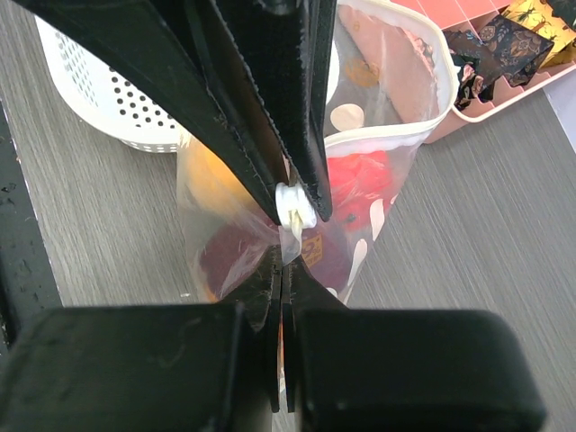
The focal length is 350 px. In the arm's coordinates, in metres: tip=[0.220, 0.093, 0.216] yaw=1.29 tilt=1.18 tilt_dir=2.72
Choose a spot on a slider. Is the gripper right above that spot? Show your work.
Slider: pixel (293, 207)
Going straight down, the gripper lands at: (217, 290)
Offset right in the image ~ -0.011 m (as if seen from straight overhead; perspective puts the point's pixel right of the landing spot)
Offset up in the image ~ 0.008 m
Image right, in the arm's axes = (cos(yaw), sin(yaw)) = (cos(1.29), sin(1.29)) = (0.277, 0.961)
Image up, in the arm's axes = (-sin(yaw), cos(yaw)) = (-0.961, 0.277)
Move = offset right * image right + offset up * image up = -0.011 * (0.277, 0.961) + 0.008 * (-0.961, 0.277) = (-0.011, -0.008) m
Target = tip + move = (0.220, 0.093) + (-0.011, -0.008) = (0.209, 0.085) m
Length of the move = sqrt((-0.011)**2 + (-0.008)**2) = 0.014 m
Lined up (within 0.02 m)? 0.014 < 0.02, so yes
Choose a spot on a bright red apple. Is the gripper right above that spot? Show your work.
Bright red apple: pixel (360, 180)
Going straight down, the gripper lands at: (217, 290)
Offset right in the image ~ 0.031 m
Offset up in the image ~ 0.034 m
Image right, in the arm's axes = (cos(yaw), sin(yaw)) = (cos(1.29), sin(1.29)) = (0.277, 0.961)
Image up, in the arm's axes = (-sin(yaw), cos(yaw)) = (-0.961, 0.277)
Move = offset right * image right + offset up * image up = 0.031 * (0.277, 0.961) + 0.034 * (-0.961, 0.277) = (-0.024, 0.039) m
Target = tip + move = (0.220, 0.093) + (-0.024, 0.039) = (0.196, 0.132) m
Length of the move = sqrt((-0.024)**2 + 0.039**2) = 0.046 m
Lined up (within 0.02 m)? 0.046 >= 0.02, so no
